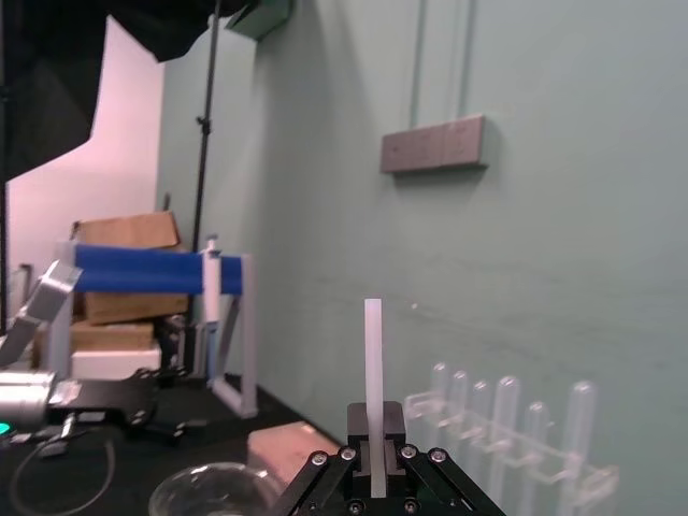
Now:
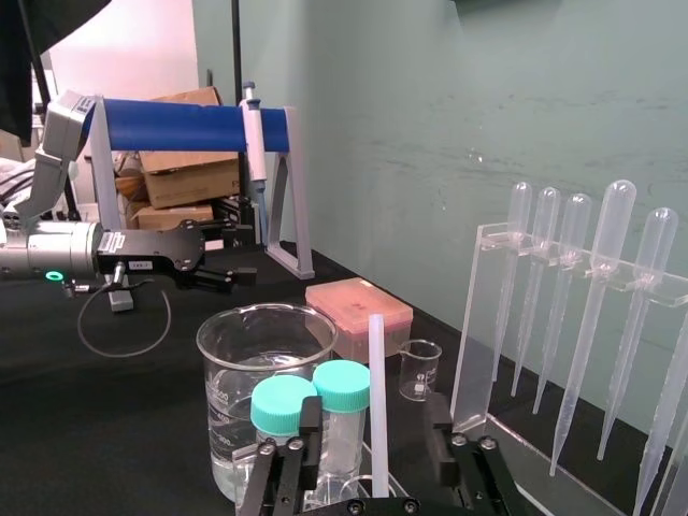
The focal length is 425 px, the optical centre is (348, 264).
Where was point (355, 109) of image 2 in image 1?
[304, 248]
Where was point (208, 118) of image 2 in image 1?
[169, 263]
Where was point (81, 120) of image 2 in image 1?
[68, 291]
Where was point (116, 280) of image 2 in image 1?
[66, 432]
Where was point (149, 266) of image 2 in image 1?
[101, 417]
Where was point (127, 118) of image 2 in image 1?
[93, 263]
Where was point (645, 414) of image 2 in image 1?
out of view
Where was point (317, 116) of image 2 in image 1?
[268, 250]
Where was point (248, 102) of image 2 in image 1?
[209, 252]
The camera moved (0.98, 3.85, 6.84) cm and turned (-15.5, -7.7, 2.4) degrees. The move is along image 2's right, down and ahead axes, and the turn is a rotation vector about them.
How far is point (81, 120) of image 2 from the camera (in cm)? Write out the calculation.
In image 1: (68, 291)
Lens distortion: small
Without the rotation = (68, 291) rotated by (15.5, 7.7, -2.4) degrees = (139, 187)
Shift in y = 187 − 120 = 67 px
Pixels from centre = 187 − 264 = -77 px
Depth = (focal length × move down − pixels from centre × move ahead) ÷ shift = (425 × 3.85 − (-77) × 6.84) ÷ 67 = (1636.25 − (-526.68)) ÷ 67 = 2162.93 ÷ 67 = 32.3 cm
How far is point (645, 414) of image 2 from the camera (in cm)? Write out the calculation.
In image 1: out of view, so can't triangulate
Depth by eye ≈ 61.9 cm
